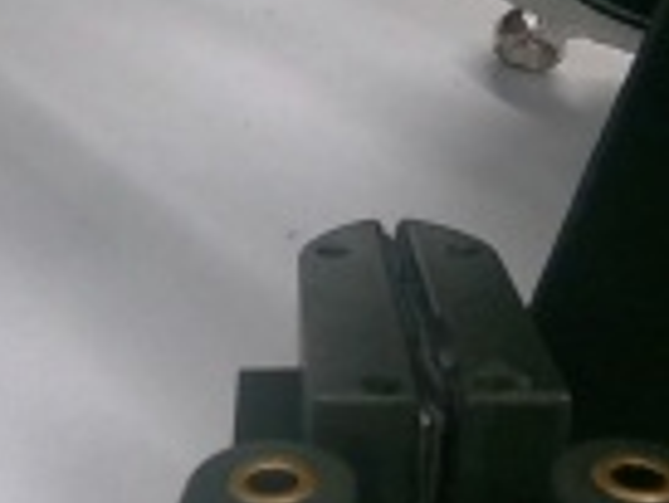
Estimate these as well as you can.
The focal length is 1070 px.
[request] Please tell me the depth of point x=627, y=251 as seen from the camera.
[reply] Somewhere near 8.6 cm.
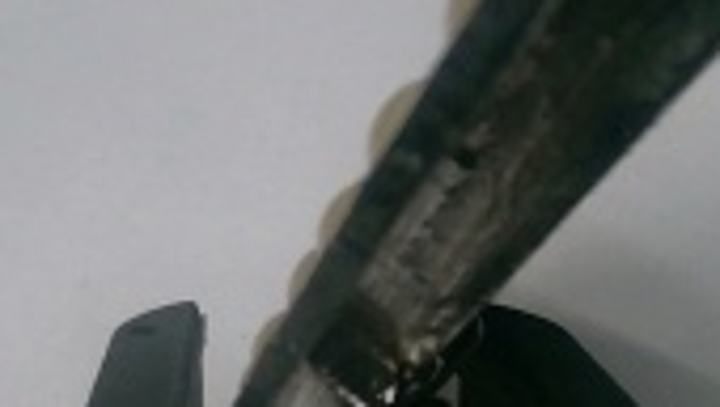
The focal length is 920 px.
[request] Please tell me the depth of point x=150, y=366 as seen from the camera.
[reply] Somewhere near 8.6 cm.
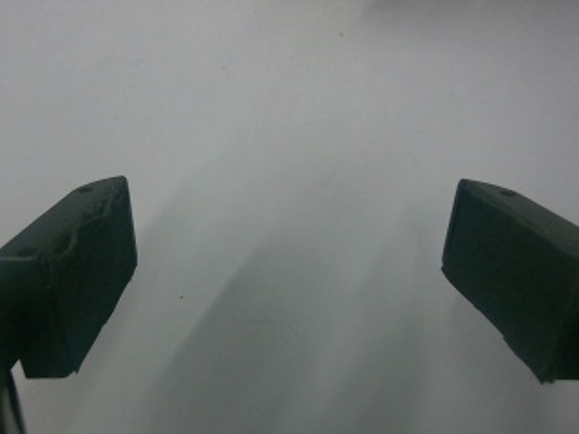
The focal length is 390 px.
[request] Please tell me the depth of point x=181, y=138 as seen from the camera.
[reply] Somewhere near 15.4 cm.
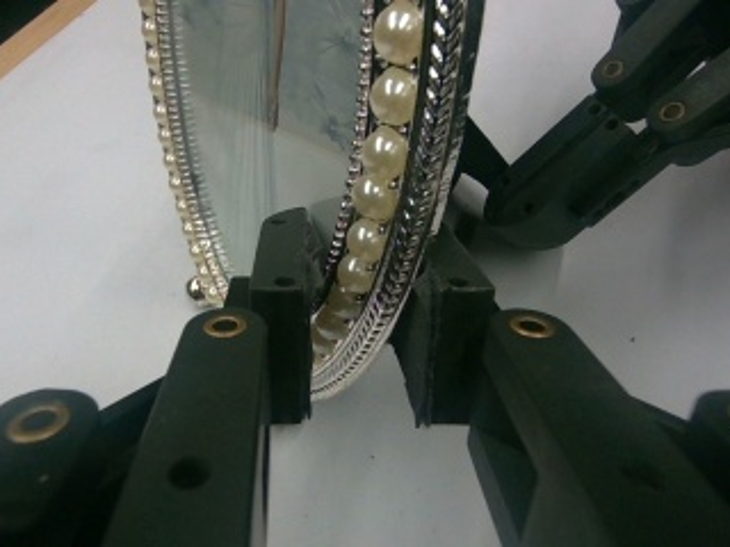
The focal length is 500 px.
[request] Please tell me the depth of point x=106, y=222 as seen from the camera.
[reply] Somewhere near 22.0 cm.
